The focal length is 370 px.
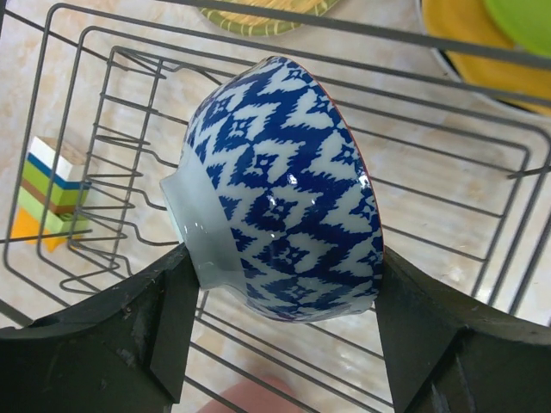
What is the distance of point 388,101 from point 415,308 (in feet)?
0.726

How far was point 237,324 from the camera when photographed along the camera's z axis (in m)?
0.341

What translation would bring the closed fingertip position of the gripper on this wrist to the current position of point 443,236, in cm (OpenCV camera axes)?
(12.0, 0.2, 12.0)

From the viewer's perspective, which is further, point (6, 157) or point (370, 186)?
point (6, 157)

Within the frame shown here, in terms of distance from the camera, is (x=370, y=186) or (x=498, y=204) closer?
(x=370, y=186)

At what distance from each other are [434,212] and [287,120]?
197 millimetres

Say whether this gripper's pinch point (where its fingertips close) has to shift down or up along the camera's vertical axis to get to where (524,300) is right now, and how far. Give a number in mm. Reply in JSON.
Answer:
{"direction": "down", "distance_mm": 46}

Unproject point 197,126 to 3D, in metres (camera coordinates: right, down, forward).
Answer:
(-0.027, -0.028, 0.131)

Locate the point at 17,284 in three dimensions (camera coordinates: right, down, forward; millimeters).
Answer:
(-316, 96, 460)

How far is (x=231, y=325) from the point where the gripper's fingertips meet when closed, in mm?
218

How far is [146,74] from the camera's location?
366mm

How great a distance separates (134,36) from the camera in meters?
0.364

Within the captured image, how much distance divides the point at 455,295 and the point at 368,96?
224 mm

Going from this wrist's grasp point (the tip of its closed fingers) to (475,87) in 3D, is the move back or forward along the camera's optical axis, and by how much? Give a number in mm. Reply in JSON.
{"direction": "forward", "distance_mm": 71}

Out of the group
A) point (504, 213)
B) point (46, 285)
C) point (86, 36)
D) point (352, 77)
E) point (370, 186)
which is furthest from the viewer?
point (46, 285)

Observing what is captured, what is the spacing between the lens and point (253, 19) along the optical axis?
0.303 metres

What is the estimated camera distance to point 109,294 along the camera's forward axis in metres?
0.092

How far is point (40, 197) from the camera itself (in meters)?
0.392

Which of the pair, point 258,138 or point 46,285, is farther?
point 46,285

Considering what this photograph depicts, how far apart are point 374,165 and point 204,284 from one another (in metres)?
0.190

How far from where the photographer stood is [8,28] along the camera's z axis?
1.476 feet

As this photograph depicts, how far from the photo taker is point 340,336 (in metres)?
0.303

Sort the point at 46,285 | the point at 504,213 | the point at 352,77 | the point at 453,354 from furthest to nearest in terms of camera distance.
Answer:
the point at 46,285
the point at 352,77
the point at 504,213
the point at 453,354

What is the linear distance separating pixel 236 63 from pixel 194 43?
0.169 ft

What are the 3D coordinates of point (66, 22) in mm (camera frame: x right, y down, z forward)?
(-230, -203, 412)

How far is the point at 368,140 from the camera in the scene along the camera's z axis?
0.287 m

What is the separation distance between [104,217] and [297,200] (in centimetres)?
33.2
